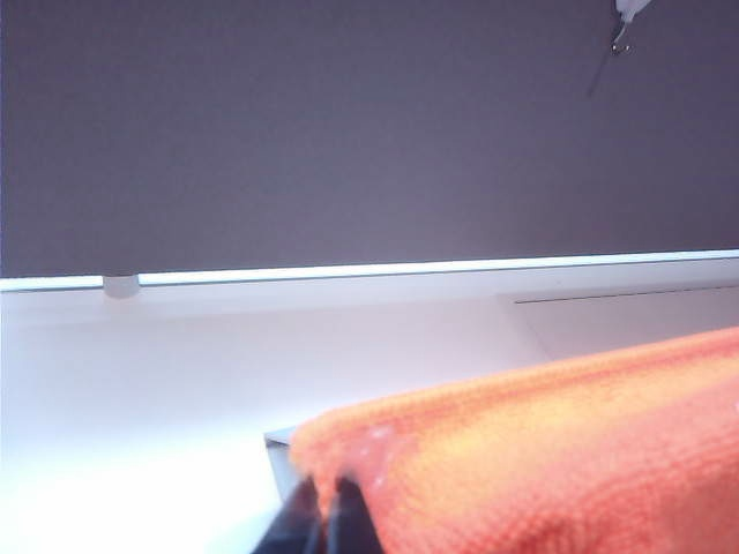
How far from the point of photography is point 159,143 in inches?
12.20

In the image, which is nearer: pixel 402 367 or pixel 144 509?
pixel 144 509

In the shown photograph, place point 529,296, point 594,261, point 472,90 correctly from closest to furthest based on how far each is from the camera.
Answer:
point 472,90 → point 529,296 → point 594,261

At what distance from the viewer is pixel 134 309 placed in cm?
37.7

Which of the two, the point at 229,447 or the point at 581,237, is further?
the point at 581,237

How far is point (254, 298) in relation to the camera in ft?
1.35

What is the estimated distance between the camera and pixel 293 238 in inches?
15.48

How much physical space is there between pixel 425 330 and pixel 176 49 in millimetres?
263

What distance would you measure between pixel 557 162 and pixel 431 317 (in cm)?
16.0

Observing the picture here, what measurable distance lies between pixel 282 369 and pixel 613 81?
0.31 metres

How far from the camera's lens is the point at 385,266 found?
45.5 cm

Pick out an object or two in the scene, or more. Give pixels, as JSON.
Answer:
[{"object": "cloth", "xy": [543, 451]}]

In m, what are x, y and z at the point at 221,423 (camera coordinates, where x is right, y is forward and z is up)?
(-0.098, 0.325, -0.090)

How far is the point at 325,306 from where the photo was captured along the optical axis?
1.380 feet

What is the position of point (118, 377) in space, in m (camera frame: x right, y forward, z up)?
(-0.165, 0.334, -0.063)

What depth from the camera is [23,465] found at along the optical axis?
0.28 m

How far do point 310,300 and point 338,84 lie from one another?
0.570ft

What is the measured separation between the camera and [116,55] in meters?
0.27
